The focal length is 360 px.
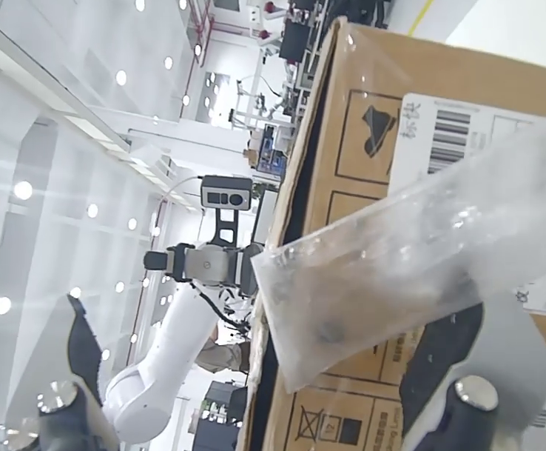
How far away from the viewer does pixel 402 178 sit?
5.05 inches

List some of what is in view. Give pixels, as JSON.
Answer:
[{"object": "tape strip", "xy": [473, 217]}]

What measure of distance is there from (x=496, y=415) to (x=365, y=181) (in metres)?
0.084

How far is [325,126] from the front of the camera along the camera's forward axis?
130mm

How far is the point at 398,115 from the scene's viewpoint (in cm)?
12.9

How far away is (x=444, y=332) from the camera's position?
0.300 feet

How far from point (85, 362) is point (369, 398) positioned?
0.099 metres

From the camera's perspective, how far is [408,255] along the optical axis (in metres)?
0.101

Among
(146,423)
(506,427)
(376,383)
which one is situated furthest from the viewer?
(146,423)

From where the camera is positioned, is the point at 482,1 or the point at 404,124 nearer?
the point at 404,124

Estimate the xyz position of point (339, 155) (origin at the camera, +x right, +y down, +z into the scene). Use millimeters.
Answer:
(23, -25, 129)

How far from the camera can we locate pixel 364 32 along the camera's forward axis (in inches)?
5.11

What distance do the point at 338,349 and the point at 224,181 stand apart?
362 millimetres

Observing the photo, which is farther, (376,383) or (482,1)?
(482,1)

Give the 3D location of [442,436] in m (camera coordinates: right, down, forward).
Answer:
(0.033, 0.041, 0.063)

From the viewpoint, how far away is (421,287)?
0.099 meters

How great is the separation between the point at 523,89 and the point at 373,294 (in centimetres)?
9.6

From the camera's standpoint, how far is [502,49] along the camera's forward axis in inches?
12.29
